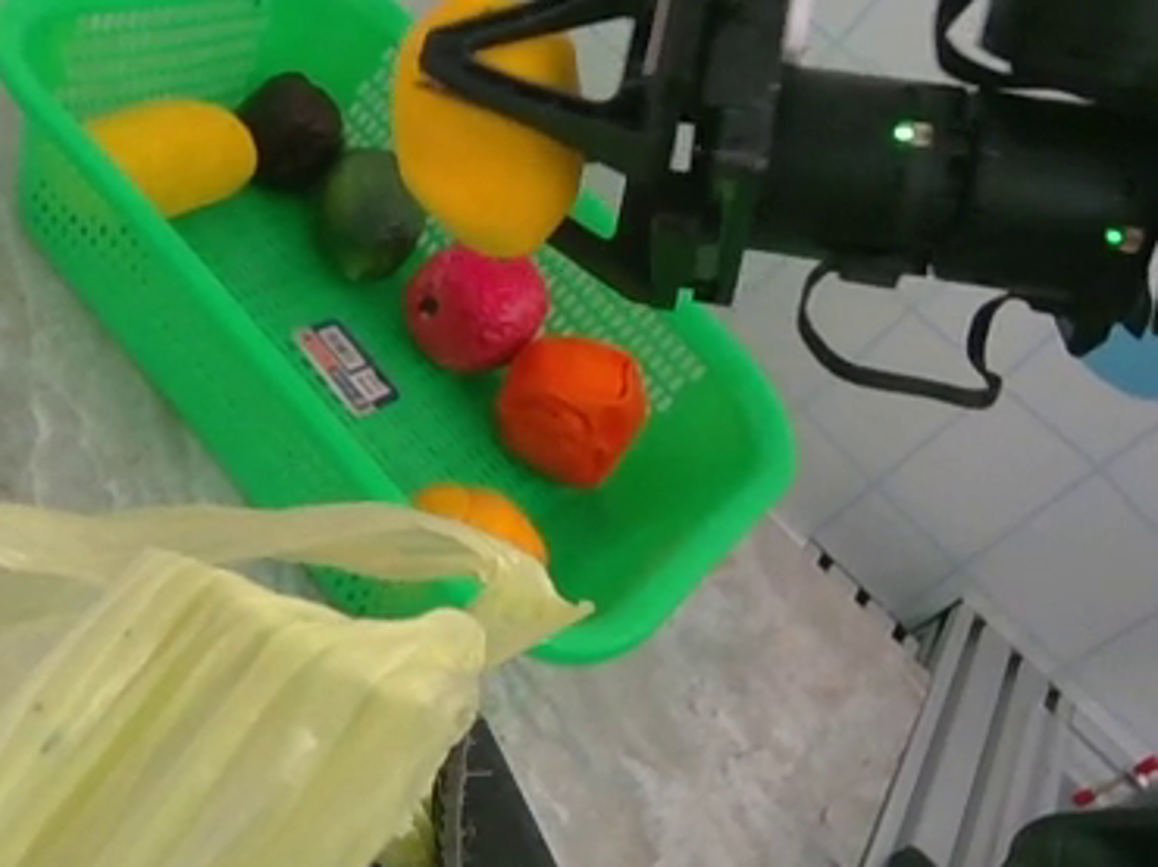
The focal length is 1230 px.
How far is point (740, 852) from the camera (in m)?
0.53
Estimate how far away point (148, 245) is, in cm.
46.2
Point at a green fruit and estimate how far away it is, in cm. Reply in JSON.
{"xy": [364, 214], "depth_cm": 62.1}
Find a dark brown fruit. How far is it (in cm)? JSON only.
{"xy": [295, 126], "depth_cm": 63.6}
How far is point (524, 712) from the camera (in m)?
0.53
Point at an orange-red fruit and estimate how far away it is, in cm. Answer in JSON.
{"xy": [571, 405], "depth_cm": 58.1}
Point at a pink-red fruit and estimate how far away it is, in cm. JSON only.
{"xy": [474, 311], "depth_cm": 60.1}
